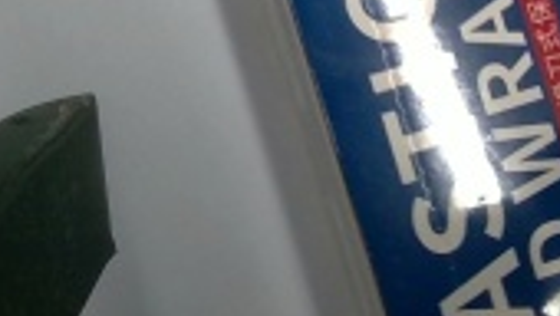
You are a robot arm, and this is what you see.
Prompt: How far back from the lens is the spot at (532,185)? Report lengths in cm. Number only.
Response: 10.9

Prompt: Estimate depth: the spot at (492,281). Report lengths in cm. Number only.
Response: 11.0

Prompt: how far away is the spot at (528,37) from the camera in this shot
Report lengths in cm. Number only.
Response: 10.9

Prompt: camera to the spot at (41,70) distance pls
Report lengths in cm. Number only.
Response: 16.1

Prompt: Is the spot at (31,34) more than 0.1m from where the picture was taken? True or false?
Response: true

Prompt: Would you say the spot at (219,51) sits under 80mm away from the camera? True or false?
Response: false

